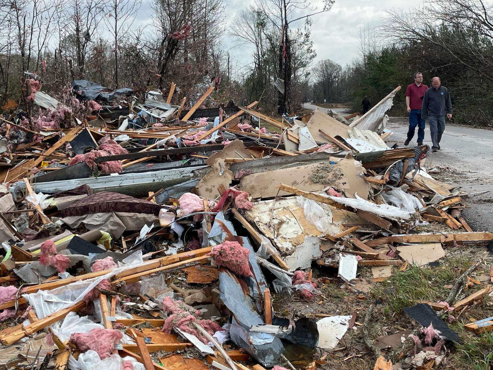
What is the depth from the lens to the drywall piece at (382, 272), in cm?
400.8
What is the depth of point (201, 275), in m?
3.93
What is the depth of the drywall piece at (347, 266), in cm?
403.5
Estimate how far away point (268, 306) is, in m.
3.04
